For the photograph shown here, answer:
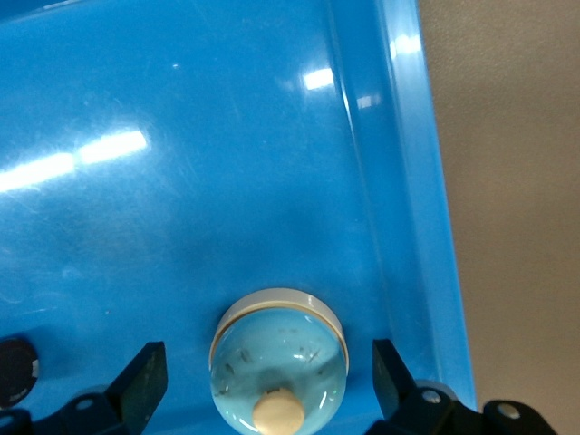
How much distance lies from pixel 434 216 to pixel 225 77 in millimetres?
100

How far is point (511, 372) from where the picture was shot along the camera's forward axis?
0.177 metres

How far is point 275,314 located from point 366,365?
6.2cm

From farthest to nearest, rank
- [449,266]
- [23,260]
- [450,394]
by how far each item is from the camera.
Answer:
[23,260] → [449,266] → [450,394]

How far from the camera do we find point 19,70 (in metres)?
0.143

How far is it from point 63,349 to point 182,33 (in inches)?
6.24

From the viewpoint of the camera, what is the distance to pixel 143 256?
16.1 centimetres

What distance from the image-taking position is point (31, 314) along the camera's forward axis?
0.167 m

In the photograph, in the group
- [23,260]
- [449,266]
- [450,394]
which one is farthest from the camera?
[23,260]

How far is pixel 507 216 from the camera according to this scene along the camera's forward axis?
0.524ft

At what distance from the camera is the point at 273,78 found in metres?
0.144

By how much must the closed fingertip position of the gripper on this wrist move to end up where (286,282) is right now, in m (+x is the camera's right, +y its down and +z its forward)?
(0.008, -0.030, 0.001)

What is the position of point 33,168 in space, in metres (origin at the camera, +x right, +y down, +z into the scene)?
(-0.113, -0.022, 0.152)

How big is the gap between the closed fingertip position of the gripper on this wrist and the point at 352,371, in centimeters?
4.6

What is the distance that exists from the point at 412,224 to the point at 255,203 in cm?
6.7

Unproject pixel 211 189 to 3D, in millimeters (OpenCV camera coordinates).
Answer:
(-35, -13, 154)

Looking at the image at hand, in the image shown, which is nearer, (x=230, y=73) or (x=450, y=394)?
(x=450, y=394)

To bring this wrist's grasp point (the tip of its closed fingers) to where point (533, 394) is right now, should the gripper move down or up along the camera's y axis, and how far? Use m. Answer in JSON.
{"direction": "down", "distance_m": 0.031}

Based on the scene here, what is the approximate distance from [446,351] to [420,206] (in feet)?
0.199

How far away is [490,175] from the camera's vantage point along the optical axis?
156mm

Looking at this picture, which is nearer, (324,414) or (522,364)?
(324,414)

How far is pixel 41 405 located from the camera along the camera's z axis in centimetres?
17.8

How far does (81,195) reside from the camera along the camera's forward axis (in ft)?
0.507

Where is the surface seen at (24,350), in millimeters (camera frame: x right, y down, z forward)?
(-127, 62, 164)

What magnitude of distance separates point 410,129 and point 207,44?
0.088 m

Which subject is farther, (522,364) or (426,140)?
(522,364)

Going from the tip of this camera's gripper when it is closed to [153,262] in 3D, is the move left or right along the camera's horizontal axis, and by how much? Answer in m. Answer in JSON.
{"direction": "left", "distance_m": 0.053}
